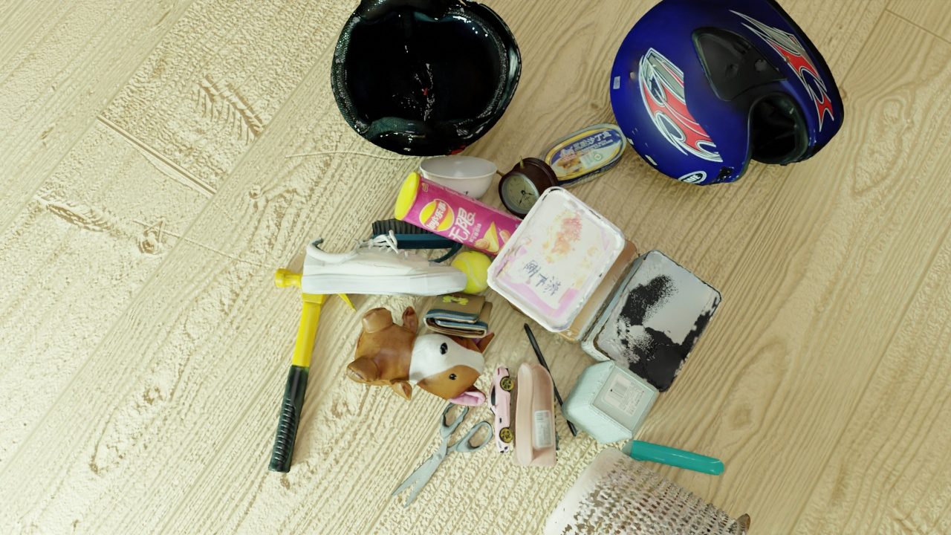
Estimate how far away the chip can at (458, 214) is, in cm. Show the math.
Edges: (399, 191), (508, 240)
Actual span across the line of sight ≈ 17.4 cm
Span in pixels = √((508 − 399)² + (240 − 191)²) = 120 px
Focal length ≈ 680 px
Depth = focal length × actual span / span in pixels = 680 × 17.4 / 120 = 98.6 cm
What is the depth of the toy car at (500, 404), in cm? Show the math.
Edges: (502, 366), (499, 452)
Actual span across the line of sight ≈ 12.4 cm
Span in pixels = √((502 − 499)² + (452 − 366)²) = 86 px
Depth = focal length × actual span / span in pixels = 680 × 12.4 / 86 = 98.0 cm
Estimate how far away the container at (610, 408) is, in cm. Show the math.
Edges: (575, 382), (642, 423)
Actual span across the line of sight ≈ 10.9 cm
Span in pixels = √((642 − 575)² + (423 − 382)²) = 79 px
Depth = focal length × actual span / span in pixels = 680 × 10.9 / 79 = 93.8 cm
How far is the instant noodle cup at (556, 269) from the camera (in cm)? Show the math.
Edges: (592, 209), (520, 310)
Actual span across the line of sight ≈ 17.5 cm
Span in pixels = √((592 − 520)² + (310 − 209)²) = 124 px
Depth = focal length × actual span / span in pixels = 680 × 17.5 / 124 = 96.0 cm
